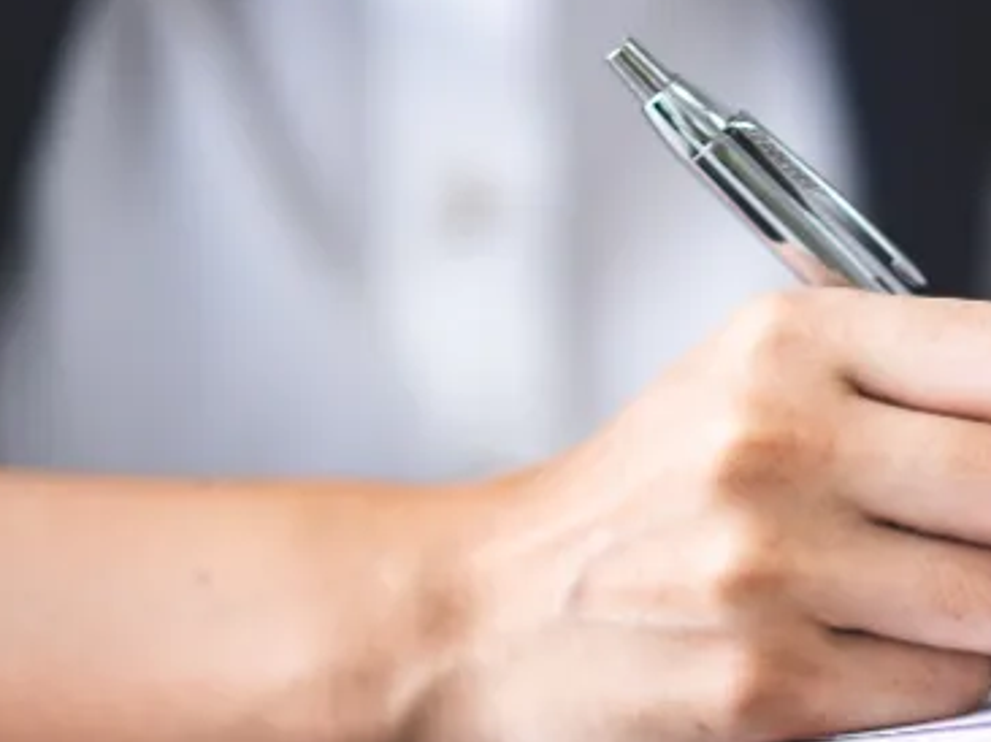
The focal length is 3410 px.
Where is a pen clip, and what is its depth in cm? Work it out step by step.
Location: (827, 207)
Endpoints: (729, 117), (919, 291)
Apparent span = √((919 − 729)² + (291 − 117)²) = 258 px
Physical span ≈ 4.3 cm
Depth = focal length × physical span ÷ apparent span = 3410 × 4.3 ÷ 258 = 56.8 cm
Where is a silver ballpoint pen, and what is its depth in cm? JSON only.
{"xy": [843, 261], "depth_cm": 57.6}
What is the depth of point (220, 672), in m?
0.585
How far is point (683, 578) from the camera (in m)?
0.545
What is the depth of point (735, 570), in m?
0.540
